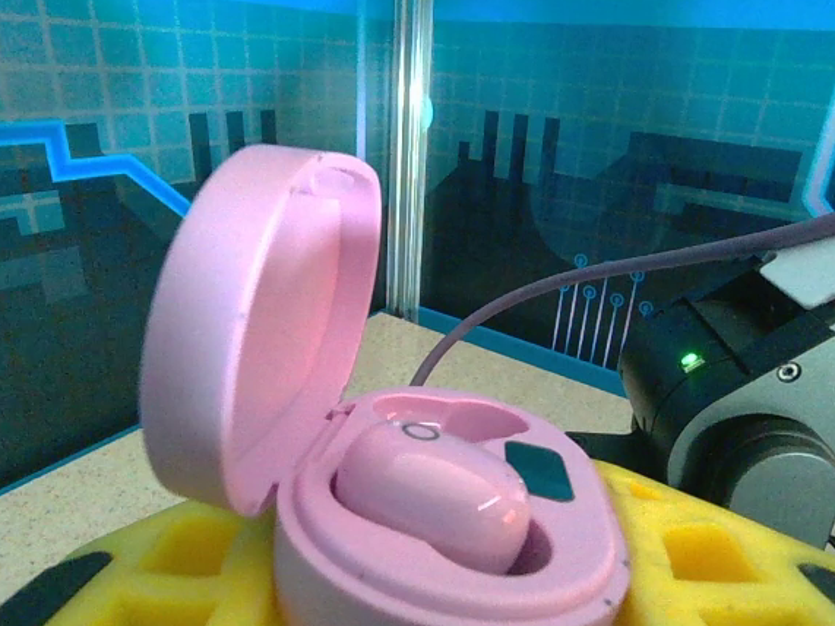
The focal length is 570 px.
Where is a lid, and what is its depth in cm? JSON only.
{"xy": [243, 253], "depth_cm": 4.4}
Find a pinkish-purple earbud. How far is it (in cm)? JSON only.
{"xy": [416, 480], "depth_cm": 5.5}
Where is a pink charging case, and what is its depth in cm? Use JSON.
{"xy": [265, 378], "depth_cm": 7.4}
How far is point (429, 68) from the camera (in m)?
0.772
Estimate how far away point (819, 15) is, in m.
0.522
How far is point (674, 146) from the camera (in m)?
0.625
